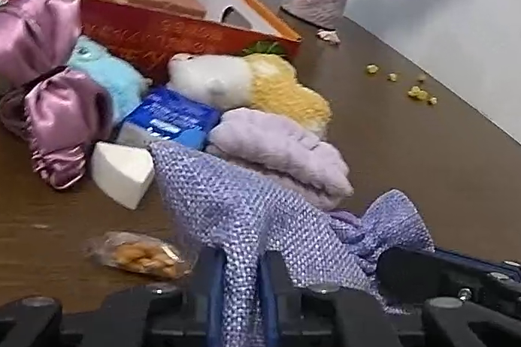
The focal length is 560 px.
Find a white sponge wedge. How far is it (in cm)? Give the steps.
Position in the image: (126, 171)
Endpoints: (112, 199), (130, 145)
Apparent span = sqrt((130 - 112)**2 + (199 - 145)**2) = 57 px
Real span ~ 3.5 cm
Depth = focal length * real span / apparent span = 560 * 3.5 / 57 = 34.4 cm
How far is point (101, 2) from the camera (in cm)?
41.2
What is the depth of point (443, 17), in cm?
98.4
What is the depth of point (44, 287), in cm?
24.5
